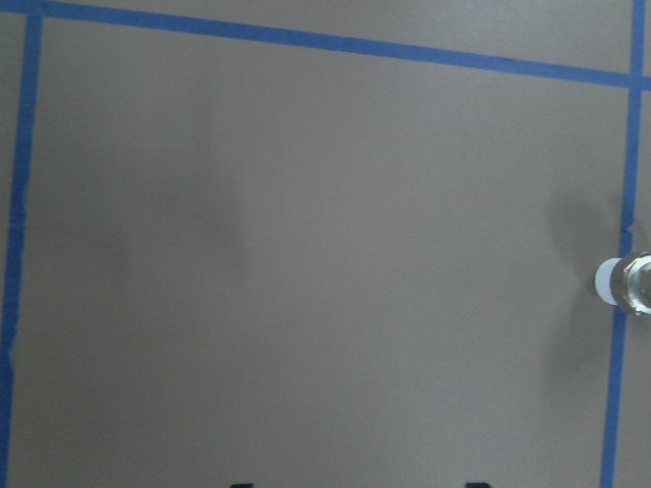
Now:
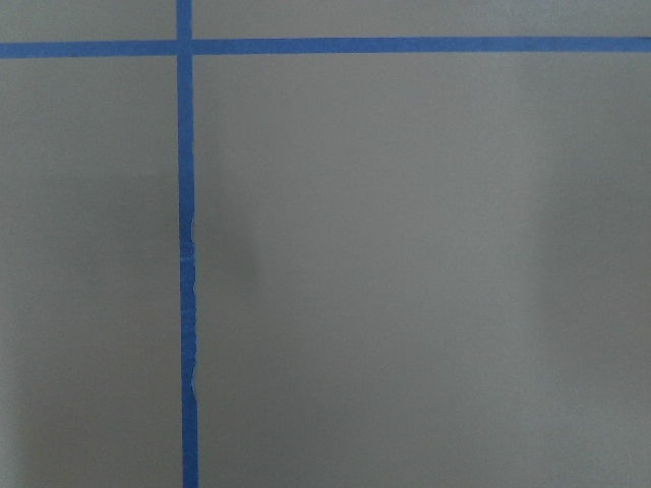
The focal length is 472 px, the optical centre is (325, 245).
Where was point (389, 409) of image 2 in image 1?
[213, 395]
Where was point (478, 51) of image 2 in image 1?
[337, 49]
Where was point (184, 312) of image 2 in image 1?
[8, 280]
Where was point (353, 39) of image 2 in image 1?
[213, 21]
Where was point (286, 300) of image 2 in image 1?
[117, 277]
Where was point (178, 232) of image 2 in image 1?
[9, 197]
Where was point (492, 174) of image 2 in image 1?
[339, 172]
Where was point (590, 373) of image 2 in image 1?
[415, 375]
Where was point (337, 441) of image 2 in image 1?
[157, 424]
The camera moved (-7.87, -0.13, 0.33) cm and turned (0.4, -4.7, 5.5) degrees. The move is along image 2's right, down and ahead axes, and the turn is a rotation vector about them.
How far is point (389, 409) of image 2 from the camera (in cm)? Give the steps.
Same point in image 1: (213, 395)
Lens distortion: small
Corrected for the turn = (213, 395) rotated by (-0.4, 4.7, -5.5) degrees = (268, 404)
Disparity in x = 268 − 389 = -121 px
Pixels from centre = 268 − 325 = -57 px
Depth = (focal length × move right − pixels from centre × move ahead) / disparity = (472 × (-7.87) − (-57) × 0.33) / (-121) = (-3714.64 − (-18.81)) / (-121) = -3695.83 / (-121) = 30.5 cm
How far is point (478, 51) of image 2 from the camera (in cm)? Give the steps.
Same point in image 1: (337, 49)
Lens distortion: small
Corrected for the turn = (337, 49) rotated by (-0.4, 4.7, -5.5) degrees = (357, 50)
Disparity in x = 357 − 478 = -121 px
Pixels from centre = 357 − 325 = 32 px
Depth = (focal length × move right − pixels from centre × move ahead) / disparity = (472 × (-7.87) − 32 × 0.33) / (-121) = (-3714.64 − 10.56) / (-121) = -3725.2 / (-121) = 30.8 cm
